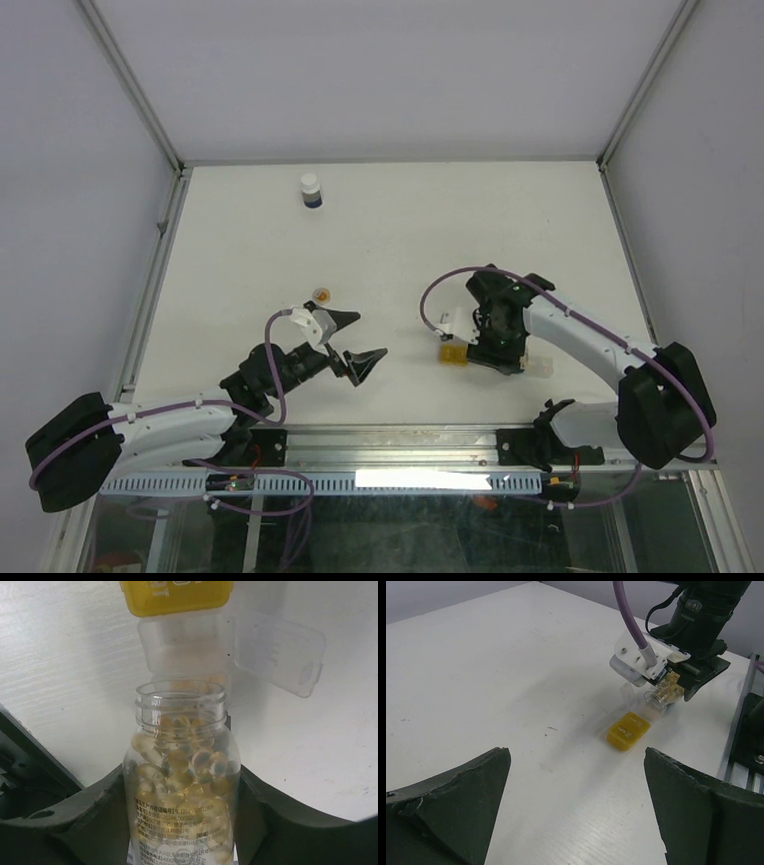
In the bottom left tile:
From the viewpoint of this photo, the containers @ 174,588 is 3.9 inches away.
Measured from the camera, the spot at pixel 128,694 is 6.5 inches away.
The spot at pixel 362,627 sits 5.4 inches from the camera.
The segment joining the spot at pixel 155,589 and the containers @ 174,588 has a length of 0.3 inches.
